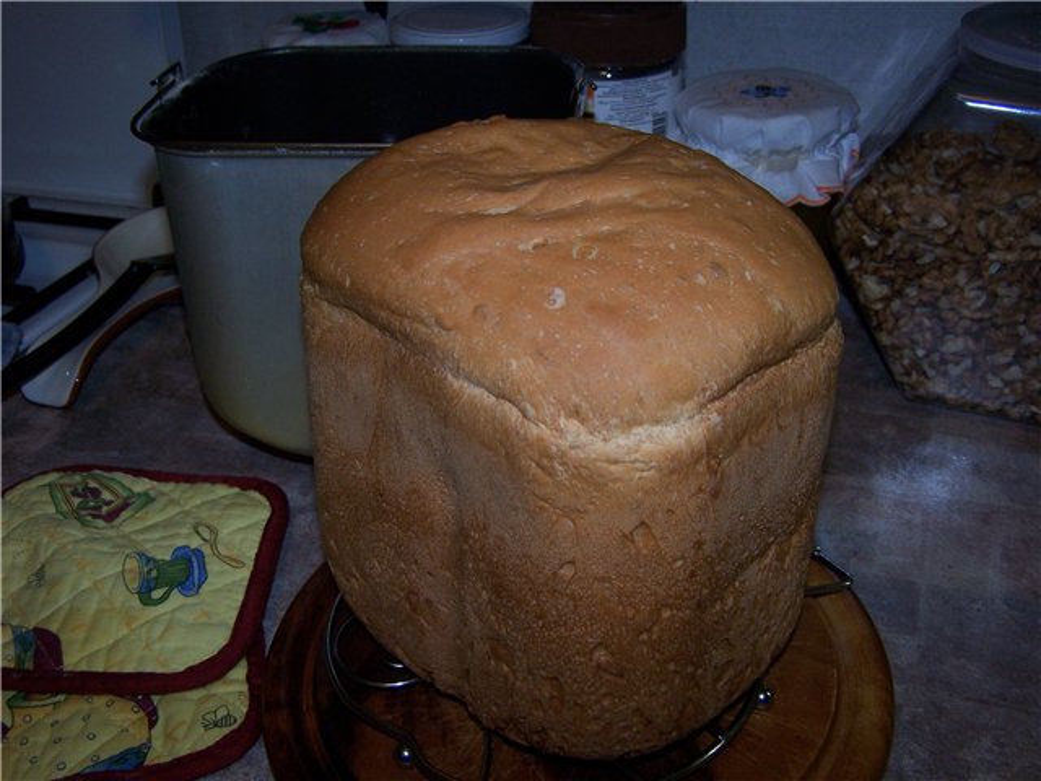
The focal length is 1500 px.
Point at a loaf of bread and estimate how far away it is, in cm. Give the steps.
Position in the image: (570, 422)
Edges: (501, 119), (638, 749)
Span in the image = sqrt((638 - 501)^2 + (749 - 119)^2) = 645 px
True span ≈ 20.0 cm
Distance from the camera = focal length * true span / span in the image = 1500 * 20.0 / 645 = 46.5 cm
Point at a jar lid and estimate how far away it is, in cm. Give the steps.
Position in the image: (775, 129)
Edges: (679, 98), (856, 157)
Span in the image = sqrt((856 - 679)^2 + (157 - 98)^2) = 187 px
True span ≈ 8.7 cm
Distance from the camera = focal length * true span / span in the image = 1500 * 8.7 / 187 = 69.8 cm
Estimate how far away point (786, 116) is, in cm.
68.2
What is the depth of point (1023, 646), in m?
0.580
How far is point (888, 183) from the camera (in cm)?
66.8
